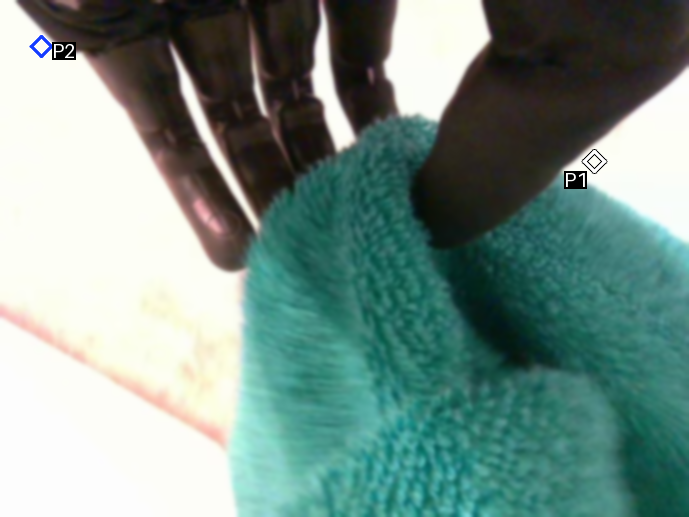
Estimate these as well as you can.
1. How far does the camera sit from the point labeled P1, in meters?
Seen from the camera, the point labeled P1 lies at a depth of 0.533m.
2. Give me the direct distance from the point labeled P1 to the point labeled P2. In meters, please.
The 3D distance between the point labeled P1 and the point labeled P2 comes to 0.670m.
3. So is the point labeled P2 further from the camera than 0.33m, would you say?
yes
